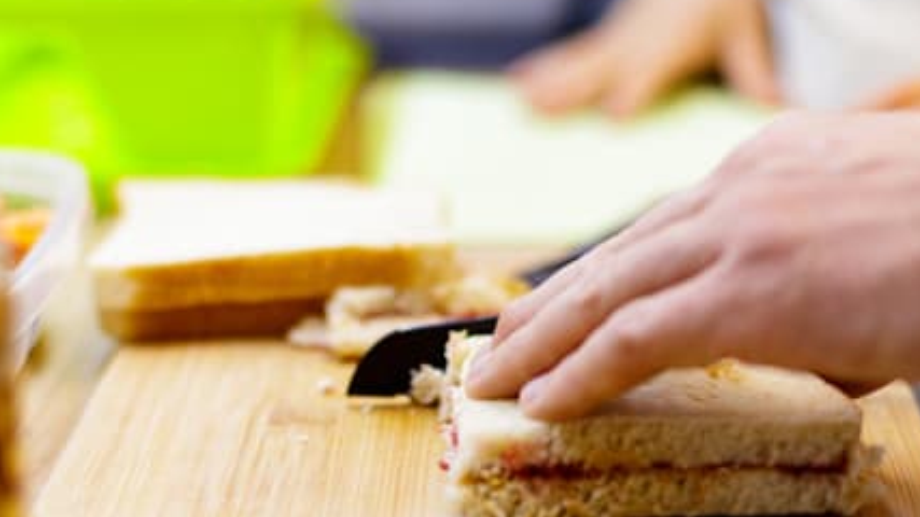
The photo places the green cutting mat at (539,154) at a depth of 116.3 cm.
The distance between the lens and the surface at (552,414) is 69.6 cm.
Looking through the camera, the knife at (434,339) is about 78.0 cm away.
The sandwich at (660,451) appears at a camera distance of 70.3 cm.
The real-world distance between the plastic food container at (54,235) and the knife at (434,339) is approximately 11.4 cm.
